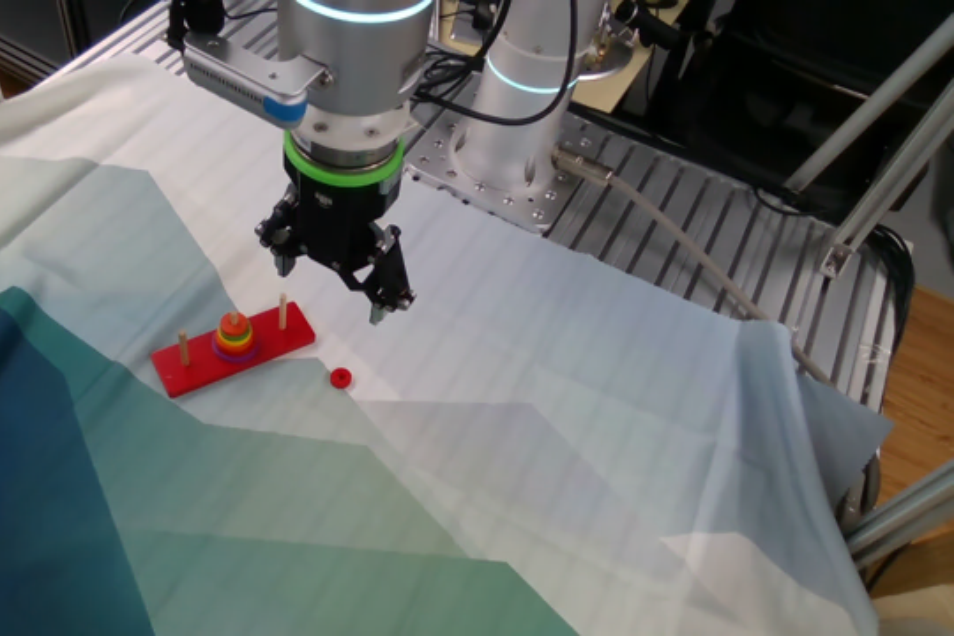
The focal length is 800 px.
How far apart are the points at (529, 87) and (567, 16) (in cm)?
10.4
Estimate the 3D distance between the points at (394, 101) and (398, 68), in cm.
2.7
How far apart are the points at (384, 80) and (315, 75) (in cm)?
4.3
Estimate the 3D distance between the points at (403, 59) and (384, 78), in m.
0.017
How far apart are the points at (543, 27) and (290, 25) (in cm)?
54.8
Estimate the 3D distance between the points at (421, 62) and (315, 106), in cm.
7.4
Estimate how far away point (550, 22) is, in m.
0.943
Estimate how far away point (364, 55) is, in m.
0.484
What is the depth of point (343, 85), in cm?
49.9
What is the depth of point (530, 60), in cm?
98.7
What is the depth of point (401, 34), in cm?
47.8
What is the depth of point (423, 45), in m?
0.505
